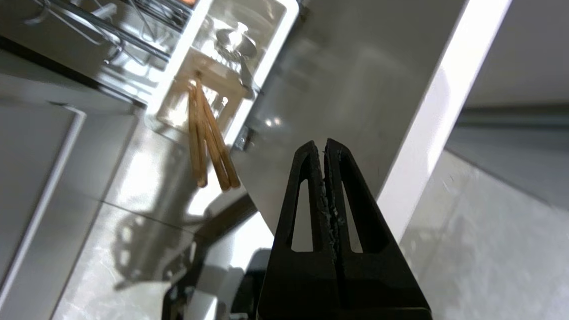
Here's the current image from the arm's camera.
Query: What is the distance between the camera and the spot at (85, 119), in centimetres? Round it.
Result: 48
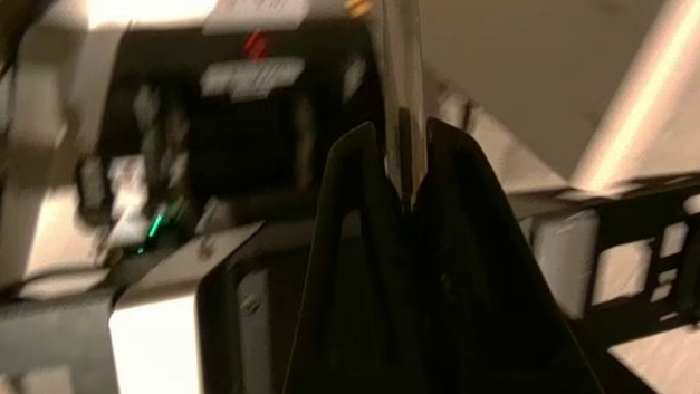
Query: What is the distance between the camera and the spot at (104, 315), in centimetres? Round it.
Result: 43
